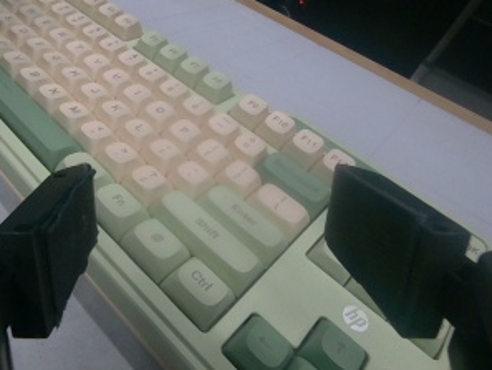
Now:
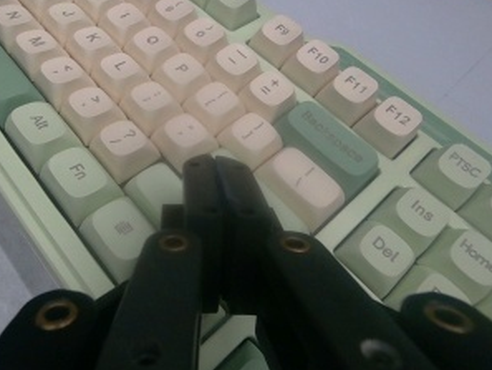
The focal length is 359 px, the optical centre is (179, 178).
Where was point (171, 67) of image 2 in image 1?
[176, 129]
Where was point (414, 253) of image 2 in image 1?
hidden
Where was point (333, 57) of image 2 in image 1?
[291, 123]
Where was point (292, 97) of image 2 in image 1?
[265, 149]
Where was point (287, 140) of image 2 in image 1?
[264, 178]
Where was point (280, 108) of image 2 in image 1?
[258, 157]
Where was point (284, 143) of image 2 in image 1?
[262, 180]
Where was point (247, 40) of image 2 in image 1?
[228, 111]
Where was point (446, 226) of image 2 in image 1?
hidden
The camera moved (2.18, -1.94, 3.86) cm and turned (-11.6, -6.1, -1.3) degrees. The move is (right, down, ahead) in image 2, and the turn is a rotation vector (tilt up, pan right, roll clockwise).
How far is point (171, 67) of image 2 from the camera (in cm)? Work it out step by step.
Same point in image 1: (176, 129)
Lens distortion: small
With the camera's turn undone = (176, 129) rotated by (11.6, 6.1, 1.3) degrees = (217, 52)
Disparity in x = 217 − 171 = 46 px
Pixels from centre = 217 − 179 = 38 px
Depth = (focal length × move right − pixels from centre × move ahead) ÷ disparity = (359 × 2.18 − 38 × 3.86) ÷ 46 = (782.62 − 146.68) ÷ 46 = 635.94 ÷ 46 = 13.8 cm
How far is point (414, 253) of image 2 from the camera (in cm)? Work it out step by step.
Same point in image 1: hidden, so can't triangulate
Estimated depth ≈ 10.8 cm
